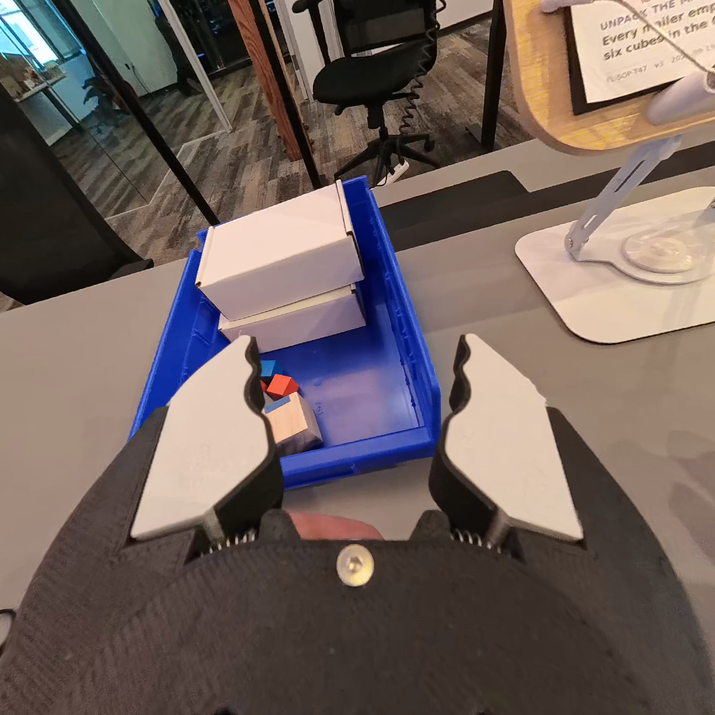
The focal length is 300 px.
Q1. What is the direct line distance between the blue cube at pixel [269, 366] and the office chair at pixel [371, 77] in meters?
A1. Approximately 1.674m.

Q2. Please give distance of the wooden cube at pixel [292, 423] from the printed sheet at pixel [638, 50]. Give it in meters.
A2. Approximately 0.309m.

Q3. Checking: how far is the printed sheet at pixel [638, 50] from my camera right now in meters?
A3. Approximately 0.154m.

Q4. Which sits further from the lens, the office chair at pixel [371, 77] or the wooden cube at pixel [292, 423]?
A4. The office chair.

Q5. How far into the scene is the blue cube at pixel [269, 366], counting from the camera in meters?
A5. Approximately 0.321m.

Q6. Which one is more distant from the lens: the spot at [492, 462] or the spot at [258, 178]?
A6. The spot at [258, 178].

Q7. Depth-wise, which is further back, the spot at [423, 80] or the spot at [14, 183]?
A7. The spot at [423, 80].

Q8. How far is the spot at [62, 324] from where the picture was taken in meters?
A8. Approximately 0.537m.

